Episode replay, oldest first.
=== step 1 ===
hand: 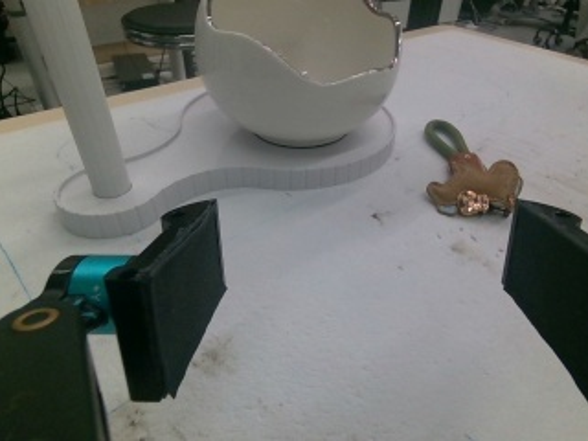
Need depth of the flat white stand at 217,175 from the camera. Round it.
Estimated at 26 centimetres.
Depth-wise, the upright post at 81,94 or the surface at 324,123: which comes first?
The upright post at 81,94 is closer.
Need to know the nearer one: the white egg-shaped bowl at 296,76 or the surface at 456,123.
The white egg-shaped bowl at 296,76, by the look of it.
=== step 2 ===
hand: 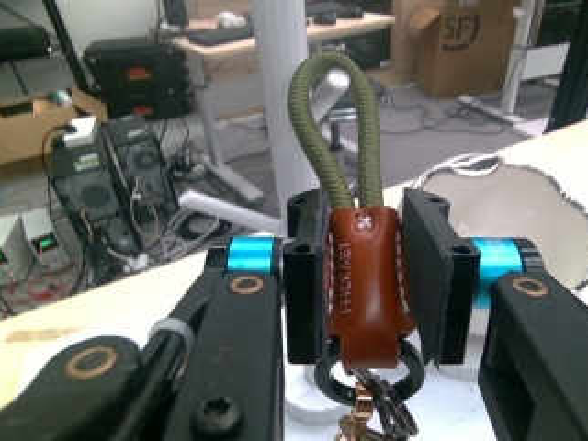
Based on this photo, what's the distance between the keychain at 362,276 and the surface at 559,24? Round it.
Close to 306 centimetres.
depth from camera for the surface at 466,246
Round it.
Looks like 8 centimetres.
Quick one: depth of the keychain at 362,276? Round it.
Approximately 9 centimetres.
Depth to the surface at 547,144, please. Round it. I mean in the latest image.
The camera is 58 centimetres from the surface at 547,144.
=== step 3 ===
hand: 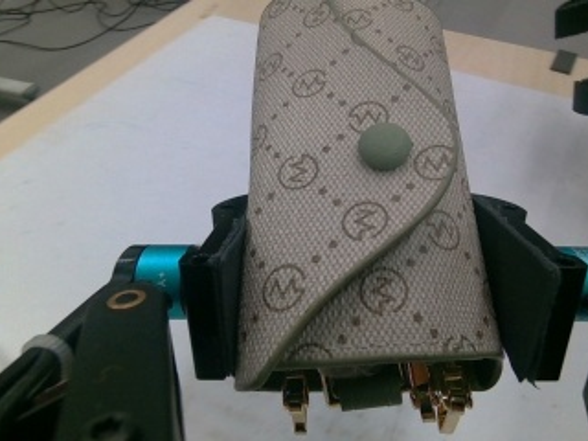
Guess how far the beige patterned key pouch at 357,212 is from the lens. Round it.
Looks like 8 centimetres.
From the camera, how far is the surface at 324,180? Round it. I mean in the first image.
Close to 26 centimetres.
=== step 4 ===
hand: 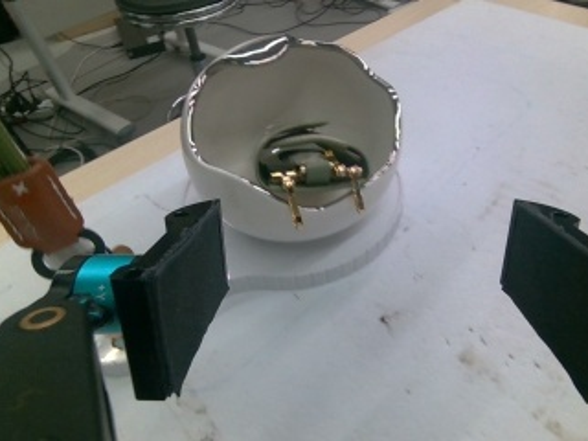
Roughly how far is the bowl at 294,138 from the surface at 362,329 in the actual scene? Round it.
Straight line: 12 centimetres.
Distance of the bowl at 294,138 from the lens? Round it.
It's roughly 22 centimetres from the lens.
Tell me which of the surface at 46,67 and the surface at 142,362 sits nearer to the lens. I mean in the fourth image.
The surface at 142,362 is closer.
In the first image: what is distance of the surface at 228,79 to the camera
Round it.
Maybe 24 centimetres.
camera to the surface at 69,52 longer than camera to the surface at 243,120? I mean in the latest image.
yep
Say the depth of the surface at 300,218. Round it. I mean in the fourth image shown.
21 centimetres from the camera.
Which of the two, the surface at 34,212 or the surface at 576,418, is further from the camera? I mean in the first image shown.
I think the surface at 34,212.
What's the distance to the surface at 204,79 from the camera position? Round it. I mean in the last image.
It's about 24 centimetres away.
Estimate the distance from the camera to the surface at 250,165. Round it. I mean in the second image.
The surface at 250,165 sits about 194 centimetres away.
